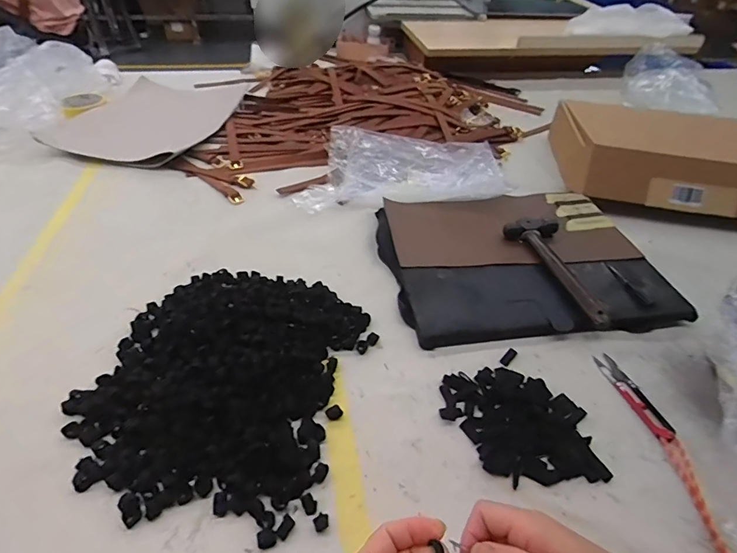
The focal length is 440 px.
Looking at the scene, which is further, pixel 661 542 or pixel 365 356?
pixel 365 356

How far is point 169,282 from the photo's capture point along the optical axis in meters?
0.553

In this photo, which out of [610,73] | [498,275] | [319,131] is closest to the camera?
[498,275]

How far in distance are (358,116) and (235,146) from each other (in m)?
0.265

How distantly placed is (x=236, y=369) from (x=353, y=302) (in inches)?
6.67

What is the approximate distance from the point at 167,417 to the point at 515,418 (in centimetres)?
32.8

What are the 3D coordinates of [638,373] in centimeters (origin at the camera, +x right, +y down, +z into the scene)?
(30.1, 10.8, 48.6)

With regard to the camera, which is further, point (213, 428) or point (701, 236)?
point (701, 236)

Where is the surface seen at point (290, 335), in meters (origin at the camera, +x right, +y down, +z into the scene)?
(-0.087, 0.065, 0.487)

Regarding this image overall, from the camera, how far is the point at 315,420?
1.370ft

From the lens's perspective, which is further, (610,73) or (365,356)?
(610,73)

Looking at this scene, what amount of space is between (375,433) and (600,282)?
1.199ft

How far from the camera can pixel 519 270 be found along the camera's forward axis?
57.9 cm

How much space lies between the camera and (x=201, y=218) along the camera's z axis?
0.660 meters

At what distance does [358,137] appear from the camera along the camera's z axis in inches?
31.77

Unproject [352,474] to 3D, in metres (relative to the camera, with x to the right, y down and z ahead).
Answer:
(-0.014, 0.175, 0.385)

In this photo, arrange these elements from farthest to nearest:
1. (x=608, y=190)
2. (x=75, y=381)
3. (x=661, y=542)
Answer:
(x=608, y=190) > (x=75, y=381) > (x=661, y=542)

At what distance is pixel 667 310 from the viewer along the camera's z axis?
0.542m

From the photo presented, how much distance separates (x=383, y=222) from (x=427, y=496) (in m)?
0.367

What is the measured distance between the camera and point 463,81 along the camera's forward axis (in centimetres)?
115.1

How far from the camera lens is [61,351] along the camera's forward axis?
0.462 meters

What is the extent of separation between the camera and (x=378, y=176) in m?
0.767

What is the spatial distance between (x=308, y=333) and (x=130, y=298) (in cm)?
22.4
